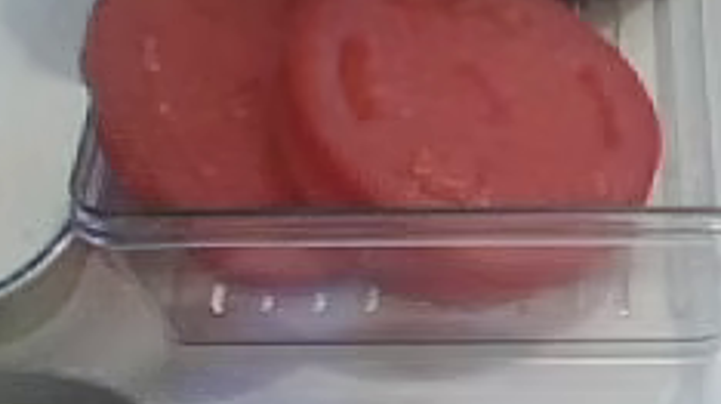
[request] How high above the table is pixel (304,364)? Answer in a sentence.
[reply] Its height is 0.0 centimeters.
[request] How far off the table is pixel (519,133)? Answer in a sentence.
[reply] Its height is 2.6 centimeters.
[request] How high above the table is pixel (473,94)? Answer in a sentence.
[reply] Its height is 2.9 centimeters.
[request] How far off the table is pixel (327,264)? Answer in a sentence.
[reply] It's 3.1 centimeters up.
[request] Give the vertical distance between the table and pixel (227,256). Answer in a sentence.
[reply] Its height is 3.5 centimeters.
